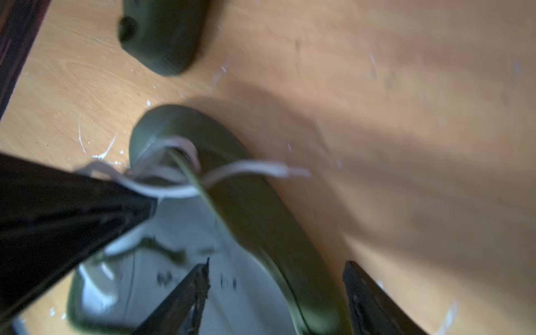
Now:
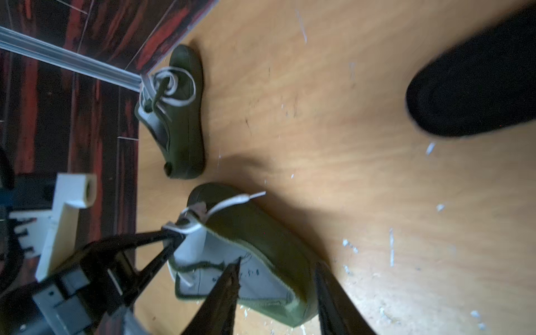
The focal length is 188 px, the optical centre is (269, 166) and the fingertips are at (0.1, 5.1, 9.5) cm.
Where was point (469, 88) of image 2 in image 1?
out of view
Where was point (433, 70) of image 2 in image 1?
out of view
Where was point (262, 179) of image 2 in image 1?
[285, 141]
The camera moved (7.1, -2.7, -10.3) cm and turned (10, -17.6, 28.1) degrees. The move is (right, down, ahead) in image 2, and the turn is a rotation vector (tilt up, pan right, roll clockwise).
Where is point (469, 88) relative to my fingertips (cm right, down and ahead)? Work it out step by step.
Match in image 1: out of view, so can't triangulate
Estimated depth ~ 13.6 cm
Right of the camera ~ 14.5 cm
Down from the camera ~ -5.2 cm
Offset = (right, down, depth) - fingertips = (14.5, -5.2, 13.6) - (0.1, 5.1, 9.5) = (14.4, -10.3, 4.1) cm
Between the fingers? no
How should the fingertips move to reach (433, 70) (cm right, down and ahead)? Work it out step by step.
Match in image 1: out of view, so can't triangulate
Estimated depth ~ 15.0 cm
Right of the camera ~ 13.1 cm
Down from the camera ~ -7.1 cm
Offset = (right, down, depth) - fingertips = (13.1, -7.1, 15.0) - (0.1, 5.1, 9.5) = (13.0, -12.2, 5.5) cm
Between the fingers? no
